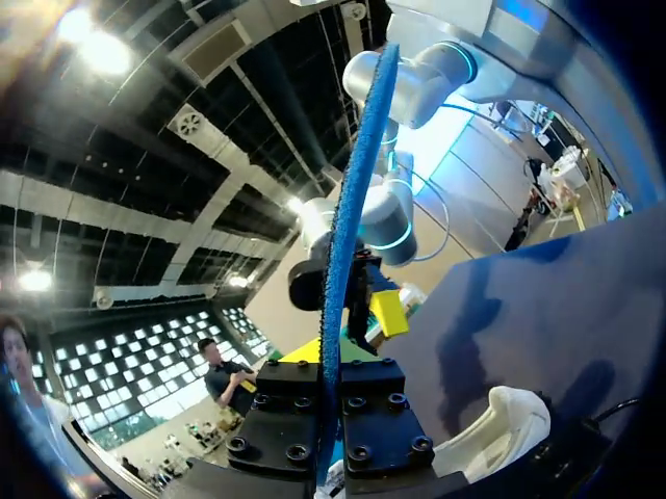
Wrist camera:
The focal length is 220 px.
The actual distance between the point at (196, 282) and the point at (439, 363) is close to 23.4 feet.
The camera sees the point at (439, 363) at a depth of 1.4 feet.
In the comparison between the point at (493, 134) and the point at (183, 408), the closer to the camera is the point at (493, 134).
